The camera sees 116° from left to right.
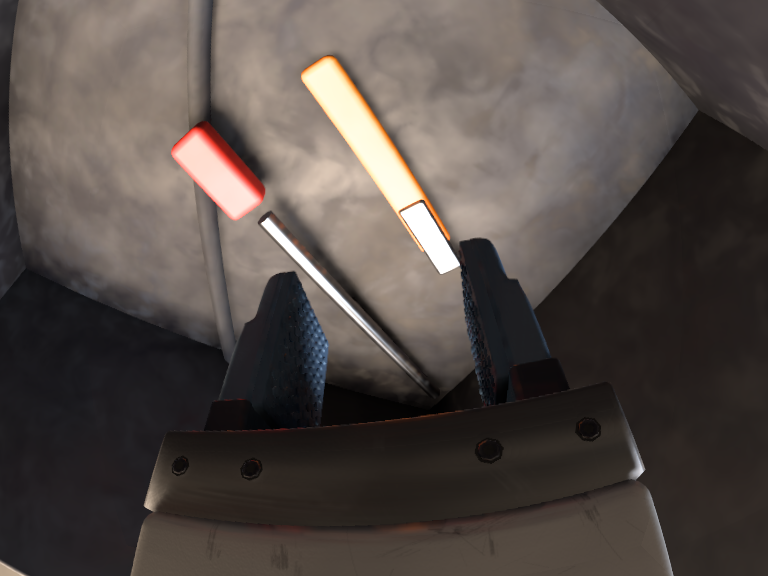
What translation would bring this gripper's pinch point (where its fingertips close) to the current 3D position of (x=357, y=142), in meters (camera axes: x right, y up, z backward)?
(-0.016, 0.084, -0.068)

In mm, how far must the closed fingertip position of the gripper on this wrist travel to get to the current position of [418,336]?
192

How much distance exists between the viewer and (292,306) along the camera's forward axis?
0.11 meters

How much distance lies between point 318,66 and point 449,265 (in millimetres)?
151

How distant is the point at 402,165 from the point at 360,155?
0.03 meters

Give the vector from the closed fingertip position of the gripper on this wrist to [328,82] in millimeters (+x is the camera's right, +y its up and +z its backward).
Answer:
(-30, 110, -45)

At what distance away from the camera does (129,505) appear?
0.643ft

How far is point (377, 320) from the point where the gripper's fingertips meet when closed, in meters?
0.17

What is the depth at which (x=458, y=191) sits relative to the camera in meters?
0.23

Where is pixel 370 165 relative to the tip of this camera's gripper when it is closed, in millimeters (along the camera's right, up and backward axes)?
(-9, 73, -78)

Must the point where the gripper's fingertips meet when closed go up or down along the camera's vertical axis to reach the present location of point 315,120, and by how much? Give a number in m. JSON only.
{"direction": "up", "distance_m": 0.099}

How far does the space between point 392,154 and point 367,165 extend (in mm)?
16

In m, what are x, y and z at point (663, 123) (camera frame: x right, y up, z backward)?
(0.187, 0.110, -0.190)

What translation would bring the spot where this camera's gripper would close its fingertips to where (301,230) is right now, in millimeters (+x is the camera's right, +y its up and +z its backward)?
(-56, 42, -117)

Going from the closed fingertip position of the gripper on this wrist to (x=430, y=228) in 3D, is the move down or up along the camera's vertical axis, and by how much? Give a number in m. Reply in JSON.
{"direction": "up", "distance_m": 0.041}

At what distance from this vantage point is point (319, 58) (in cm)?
17.6

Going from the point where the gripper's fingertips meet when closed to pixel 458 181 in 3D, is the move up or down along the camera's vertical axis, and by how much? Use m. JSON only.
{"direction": "up", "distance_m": 0.069}

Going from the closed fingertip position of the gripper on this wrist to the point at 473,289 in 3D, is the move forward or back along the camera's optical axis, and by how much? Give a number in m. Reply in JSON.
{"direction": "back", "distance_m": 0.033}

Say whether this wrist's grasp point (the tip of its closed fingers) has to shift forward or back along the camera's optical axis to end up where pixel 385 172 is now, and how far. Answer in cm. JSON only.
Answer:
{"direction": "forward", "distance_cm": 8.1}

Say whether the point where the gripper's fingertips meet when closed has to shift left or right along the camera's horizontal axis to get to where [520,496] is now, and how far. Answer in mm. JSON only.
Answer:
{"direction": "right", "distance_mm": 20}
